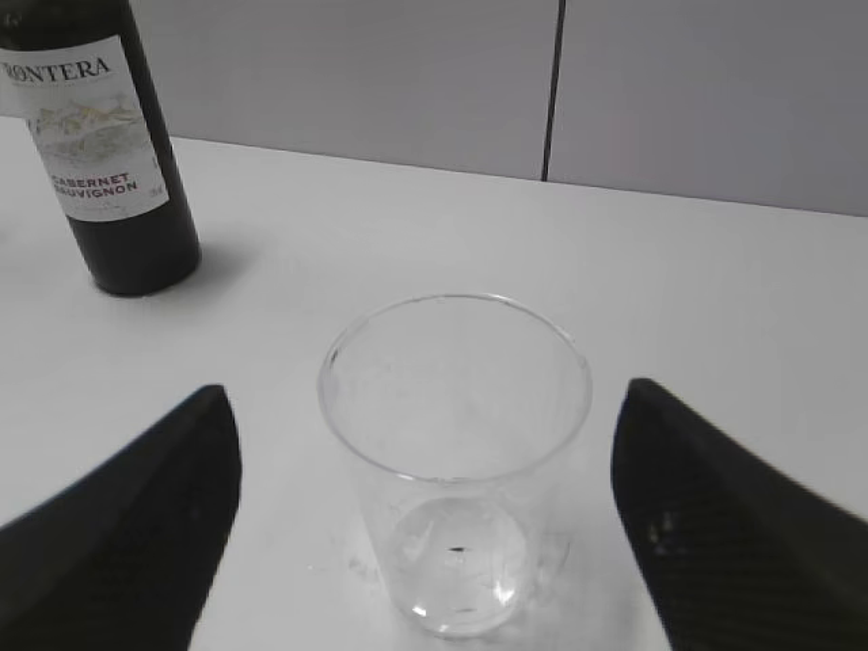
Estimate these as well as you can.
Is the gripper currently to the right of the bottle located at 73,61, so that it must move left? yes
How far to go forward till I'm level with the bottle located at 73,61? 0.202 m
